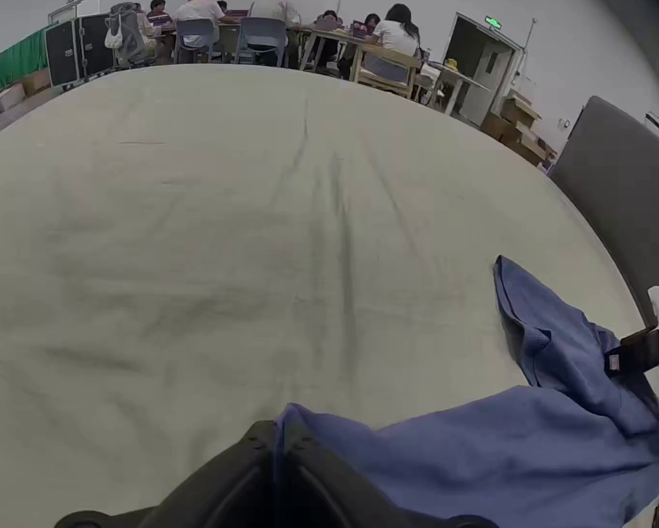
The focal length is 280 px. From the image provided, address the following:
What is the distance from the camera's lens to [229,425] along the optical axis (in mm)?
109

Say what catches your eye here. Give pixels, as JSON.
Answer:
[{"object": "blue hem", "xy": [468, 452]}]

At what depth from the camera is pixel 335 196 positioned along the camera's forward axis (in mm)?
262

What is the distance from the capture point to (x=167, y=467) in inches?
3.35

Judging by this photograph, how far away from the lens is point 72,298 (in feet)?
0.403

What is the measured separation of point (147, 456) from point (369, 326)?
0.147m

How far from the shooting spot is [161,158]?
0.824 ft

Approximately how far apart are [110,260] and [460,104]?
7600 millimetres

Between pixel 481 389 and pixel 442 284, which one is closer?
pixel 481 389

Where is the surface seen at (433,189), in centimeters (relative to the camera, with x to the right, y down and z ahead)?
(13.9, -10.0, 34.6)

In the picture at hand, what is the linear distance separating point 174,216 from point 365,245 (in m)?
0.155

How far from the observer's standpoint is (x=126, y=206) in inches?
7.48

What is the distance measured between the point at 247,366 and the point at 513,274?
288 millimetres

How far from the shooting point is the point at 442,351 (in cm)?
17.5

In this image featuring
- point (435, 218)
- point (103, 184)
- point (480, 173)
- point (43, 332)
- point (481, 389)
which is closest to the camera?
point (43, 332)

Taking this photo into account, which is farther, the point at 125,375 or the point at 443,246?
the point at 443,246

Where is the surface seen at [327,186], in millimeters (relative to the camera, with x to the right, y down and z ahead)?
(-1, -77, 272)

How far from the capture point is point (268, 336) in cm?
14.8
